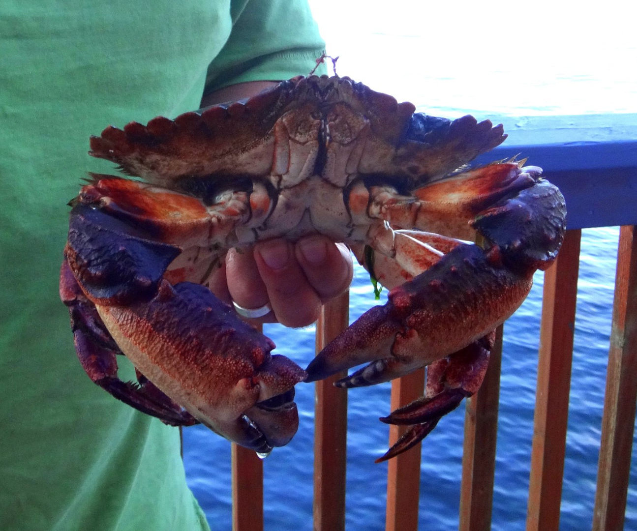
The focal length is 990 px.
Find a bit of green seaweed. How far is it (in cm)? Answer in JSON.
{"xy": [371, 271], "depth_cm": 48.4}
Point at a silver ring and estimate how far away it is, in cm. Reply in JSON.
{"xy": [253, 310], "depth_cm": 48.4}
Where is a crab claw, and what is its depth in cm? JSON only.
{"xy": [426, 319], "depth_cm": 34.8}
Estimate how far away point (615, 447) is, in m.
0.572
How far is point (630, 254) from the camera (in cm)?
54.1
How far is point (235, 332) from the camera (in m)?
0.335
